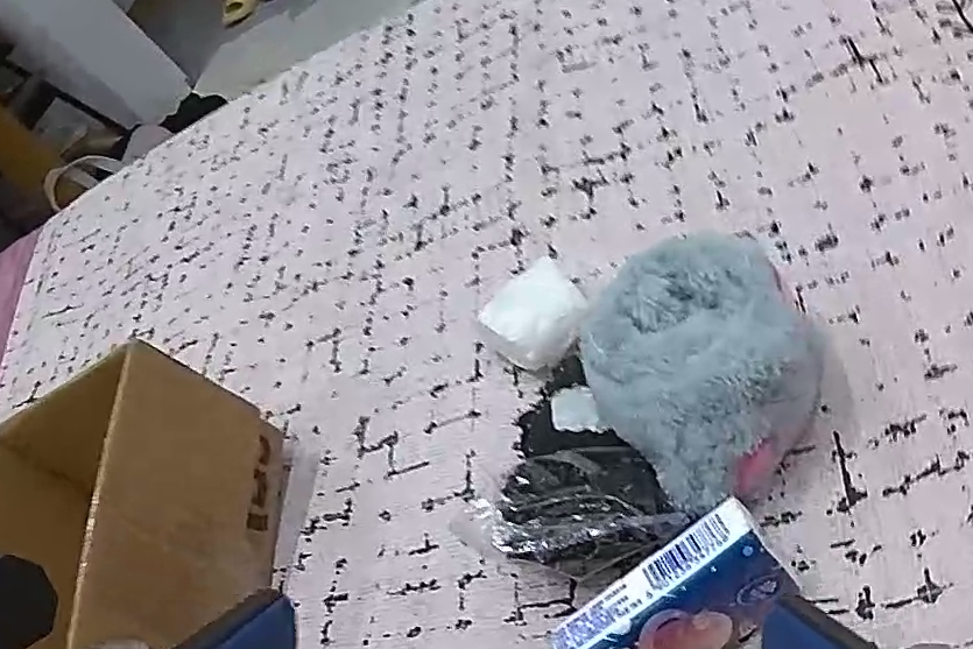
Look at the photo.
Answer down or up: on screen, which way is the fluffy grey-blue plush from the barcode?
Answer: up
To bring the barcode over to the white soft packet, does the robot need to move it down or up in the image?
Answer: up
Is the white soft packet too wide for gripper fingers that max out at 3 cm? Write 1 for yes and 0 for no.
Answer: 1
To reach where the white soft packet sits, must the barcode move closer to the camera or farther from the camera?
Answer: farther
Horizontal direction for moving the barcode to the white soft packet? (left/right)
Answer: left
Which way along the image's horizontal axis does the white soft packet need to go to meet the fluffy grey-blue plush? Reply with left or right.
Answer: right
